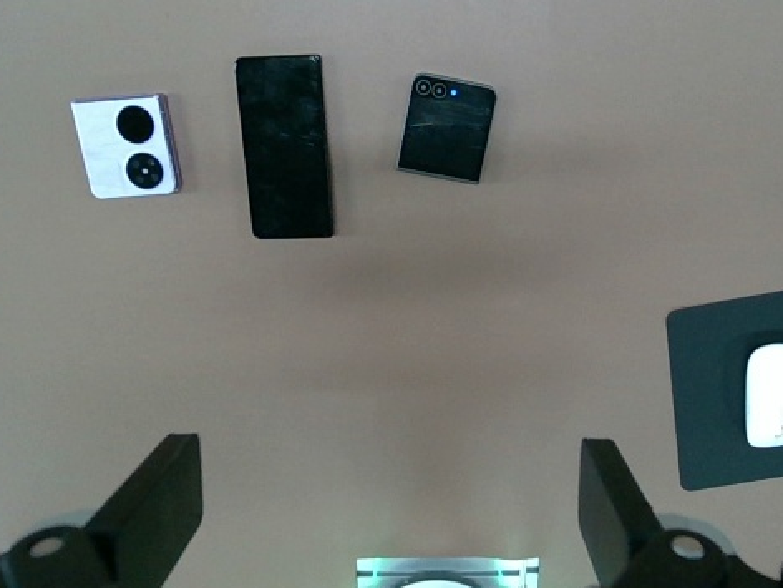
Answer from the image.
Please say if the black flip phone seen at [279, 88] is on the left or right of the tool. Left.
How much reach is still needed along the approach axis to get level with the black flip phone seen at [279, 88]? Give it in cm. 37.9cm.
